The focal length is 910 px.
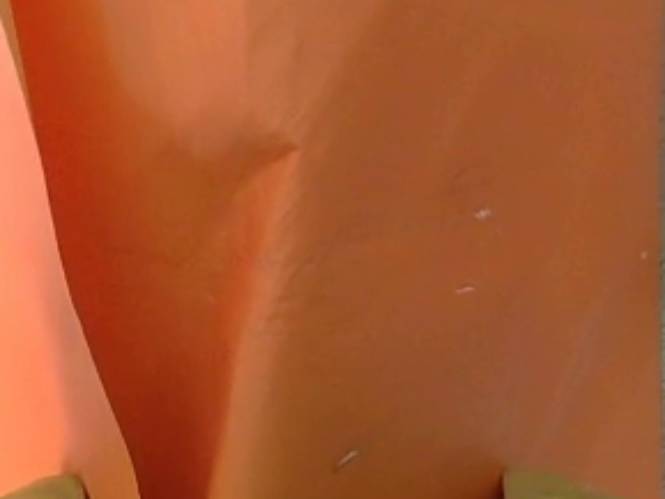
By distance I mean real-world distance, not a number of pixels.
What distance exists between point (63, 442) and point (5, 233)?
0.02m

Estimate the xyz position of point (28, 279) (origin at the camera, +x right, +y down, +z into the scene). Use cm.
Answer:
(-2.9, 0.3, 8.6)

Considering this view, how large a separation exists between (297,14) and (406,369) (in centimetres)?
3.1

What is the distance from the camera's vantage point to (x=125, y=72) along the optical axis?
0.08m

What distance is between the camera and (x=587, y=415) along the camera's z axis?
0.10m

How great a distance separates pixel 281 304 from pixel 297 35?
2.2 centimetres

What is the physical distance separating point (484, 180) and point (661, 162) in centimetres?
4.5

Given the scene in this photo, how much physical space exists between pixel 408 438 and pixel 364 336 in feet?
0.03

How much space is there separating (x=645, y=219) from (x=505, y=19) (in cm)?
3.8

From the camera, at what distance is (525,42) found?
0.08 metres

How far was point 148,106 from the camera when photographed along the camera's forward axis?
0.08m

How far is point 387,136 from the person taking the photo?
75 millimetres

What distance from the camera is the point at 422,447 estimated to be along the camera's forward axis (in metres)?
0.08

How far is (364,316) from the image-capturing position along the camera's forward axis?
0.08 metres

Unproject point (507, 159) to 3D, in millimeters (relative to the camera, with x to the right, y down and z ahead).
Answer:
(16, -8, 83)

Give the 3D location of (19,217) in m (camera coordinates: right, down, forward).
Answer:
(-0.030, -0.003, 0.085)

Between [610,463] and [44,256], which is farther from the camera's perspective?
[610,463]

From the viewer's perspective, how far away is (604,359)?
4.05 inches

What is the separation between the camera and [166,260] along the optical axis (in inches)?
3.04

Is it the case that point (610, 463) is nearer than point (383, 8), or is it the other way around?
point (383, 8)

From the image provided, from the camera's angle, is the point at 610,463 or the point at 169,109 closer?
the point at 169,109
